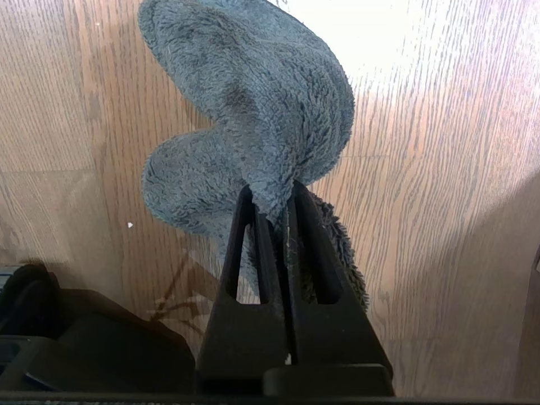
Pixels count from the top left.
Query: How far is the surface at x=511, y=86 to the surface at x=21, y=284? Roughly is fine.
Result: 67 cm
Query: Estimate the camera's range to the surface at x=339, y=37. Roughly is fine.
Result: 42 cm
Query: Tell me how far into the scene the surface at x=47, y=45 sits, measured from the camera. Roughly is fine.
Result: 39 cm
